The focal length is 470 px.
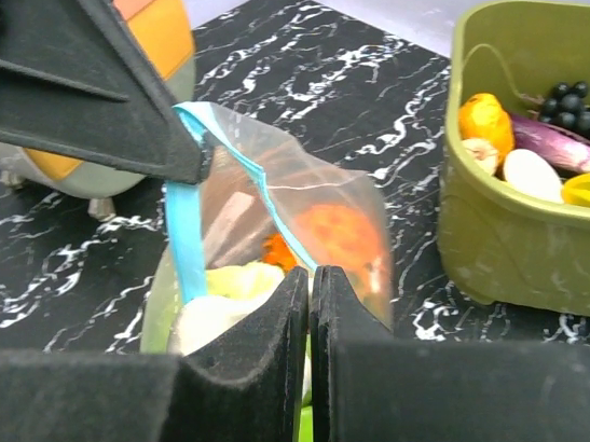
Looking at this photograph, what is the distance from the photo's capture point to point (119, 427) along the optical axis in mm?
32

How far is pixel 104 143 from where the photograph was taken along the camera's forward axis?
16.7cm

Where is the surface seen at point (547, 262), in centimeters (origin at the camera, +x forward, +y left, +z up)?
(32.5, -18.4, -3.0)

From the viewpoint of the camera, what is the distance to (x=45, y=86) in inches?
6.46

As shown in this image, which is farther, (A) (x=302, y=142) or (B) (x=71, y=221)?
(A) (x=302, y=142)

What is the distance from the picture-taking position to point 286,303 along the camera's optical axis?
0.353ft

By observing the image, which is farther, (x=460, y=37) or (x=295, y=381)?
(x=460, y=37)

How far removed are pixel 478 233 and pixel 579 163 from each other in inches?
7.36

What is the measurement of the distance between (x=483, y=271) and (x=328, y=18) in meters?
0.54

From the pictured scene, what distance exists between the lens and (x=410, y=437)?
3.0cm

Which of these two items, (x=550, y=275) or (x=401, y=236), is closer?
(x=550, y=275)

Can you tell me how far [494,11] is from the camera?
0.43 meters

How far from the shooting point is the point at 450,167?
35.0 cm

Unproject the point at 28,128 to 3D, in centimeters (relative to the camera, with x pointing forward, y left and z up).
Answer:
(16.5, 8.9, 3.1)

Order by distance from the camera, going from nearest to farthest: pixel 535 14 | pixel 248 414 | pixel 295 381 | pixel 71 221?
pixel 248 414 < pixel 295 381 < pixel 535 14 < pixel 71 221

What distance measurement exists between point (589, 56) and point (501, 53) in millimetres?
89

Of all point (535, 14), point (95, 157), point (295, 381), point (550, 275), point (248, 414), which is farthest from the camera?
point (535, 14)

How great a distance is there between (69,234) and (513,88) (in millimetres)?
504

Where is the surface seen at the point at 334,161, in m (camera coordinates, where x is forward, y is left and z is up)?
(0.549, -0.048, 0.070)

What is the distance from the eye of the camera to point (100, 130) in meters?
0.17

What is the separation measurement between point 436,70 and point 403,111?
106mm

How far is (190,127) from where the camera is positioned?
0.17 m

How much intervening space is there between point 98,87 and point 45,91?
0.02 metres
